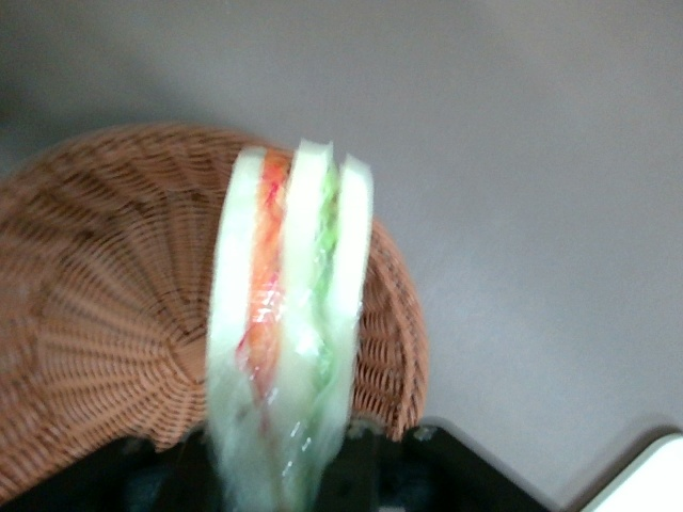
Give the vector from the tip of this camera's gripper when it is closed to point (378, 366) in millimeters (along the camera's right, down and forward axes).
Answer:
(34, 17, 111)

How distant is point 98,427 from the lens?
0.930 feet

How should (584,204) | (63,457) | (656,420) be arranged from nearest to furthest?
(63,457) → (584,204) → (656,420)

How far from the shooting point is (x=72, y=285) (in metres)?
0.269

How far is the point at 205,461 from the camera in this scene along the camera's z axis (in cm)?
9.9

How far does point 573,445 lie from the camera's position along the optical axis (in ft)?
1.124

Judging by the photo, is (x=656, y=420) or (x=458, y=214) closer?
(x=458, y=214)

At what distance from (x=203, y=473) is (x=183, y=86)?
25.5 cm

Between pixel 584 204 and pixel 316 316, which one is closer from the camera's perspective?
pixel 316 316

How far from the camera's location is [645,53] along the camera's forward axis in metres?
0.303

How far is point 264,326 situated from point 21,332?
10.11 inches

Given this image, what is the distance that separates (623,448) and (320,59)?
39.5 cm

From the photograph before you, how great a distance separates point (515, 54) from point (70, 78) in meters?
0.301

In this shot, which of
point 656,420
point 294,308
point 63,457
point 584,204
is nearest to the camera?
point 294,308

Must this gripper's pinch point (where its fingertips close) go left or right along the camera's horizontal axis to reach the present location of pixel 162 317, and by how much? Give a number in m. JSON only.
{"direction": "left", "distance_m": 0.111}

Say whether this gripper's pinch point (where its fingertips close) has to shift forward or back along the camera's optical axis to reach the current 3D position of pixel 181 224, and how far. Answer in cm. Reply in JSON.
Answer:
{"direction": "forward", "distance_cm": 10.2}

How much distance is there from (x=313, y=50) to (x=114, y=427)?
0.959 feet

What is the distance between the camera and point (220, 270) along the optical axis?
0.321ft

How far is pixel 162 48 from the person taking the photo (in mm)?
267

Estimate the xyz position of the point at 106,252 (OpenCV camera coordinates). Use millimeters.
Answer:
(-156, -6, 268)

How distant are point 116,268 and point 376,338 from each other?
0.583ft

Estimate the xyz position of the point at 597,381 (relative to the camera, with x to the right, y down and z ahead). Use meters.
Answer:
(0.207, 0.098, 0.337)

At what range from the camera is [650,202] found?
0.320 meters

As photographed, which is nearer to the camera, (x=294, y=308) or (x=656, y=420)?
(x=294, y=308)

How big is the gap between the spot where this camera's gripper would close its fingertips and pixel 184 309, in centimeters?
15.2

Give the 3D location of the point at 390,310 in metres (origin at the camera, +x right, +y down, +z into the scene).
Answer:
(0.029, 0.031, 0.262)

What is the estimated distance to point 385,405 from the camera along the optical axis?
0.892ft
